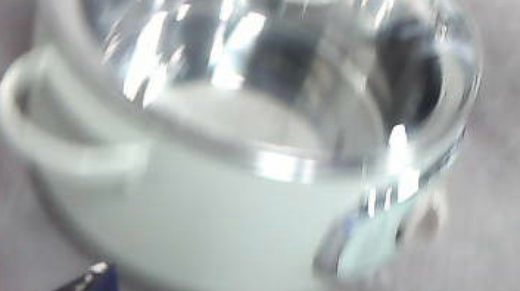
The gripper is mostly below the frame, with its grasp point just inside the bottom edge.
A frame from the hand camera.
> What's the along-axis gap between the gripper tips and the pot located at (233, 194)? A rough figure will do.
About 6 in
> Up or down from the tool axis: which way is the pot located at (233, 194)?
Down
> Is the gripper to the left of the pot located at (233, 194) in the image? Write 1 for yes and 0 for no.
0
